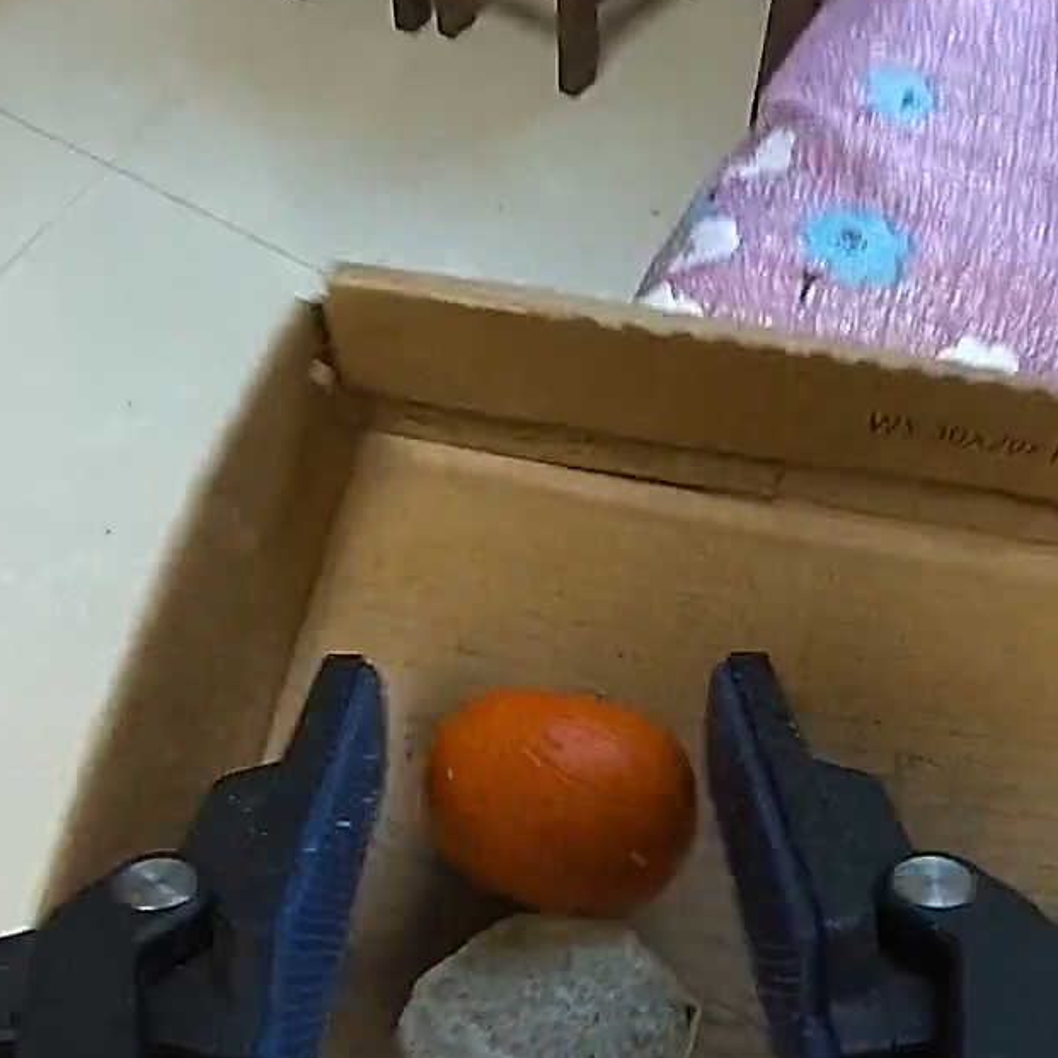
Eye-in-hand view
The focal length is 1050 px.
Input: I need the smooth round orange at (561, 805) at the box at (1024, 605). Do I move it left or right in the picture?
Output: Right.
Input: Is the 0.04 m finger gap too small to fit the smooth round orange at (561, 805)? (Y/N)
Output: N.
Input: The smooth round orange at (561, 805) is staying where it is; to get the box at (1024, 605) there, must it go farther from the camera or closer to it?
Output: Closer.
